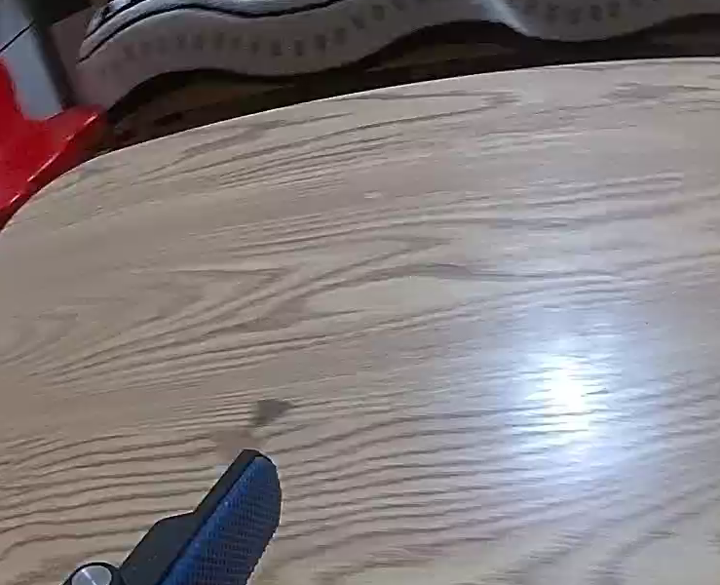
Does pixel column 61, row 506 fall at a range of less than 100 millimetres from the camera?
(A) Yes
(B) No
B
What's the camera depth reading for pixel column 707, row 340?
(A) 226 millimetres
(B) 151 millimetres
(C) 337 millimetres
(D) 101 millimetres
A
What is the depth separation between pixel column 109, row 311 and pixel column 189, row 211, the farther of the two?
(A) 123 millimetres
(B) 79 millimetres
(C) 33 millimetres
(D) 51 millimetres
D
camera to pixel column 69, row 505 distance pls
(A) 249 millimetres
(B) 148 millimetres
A
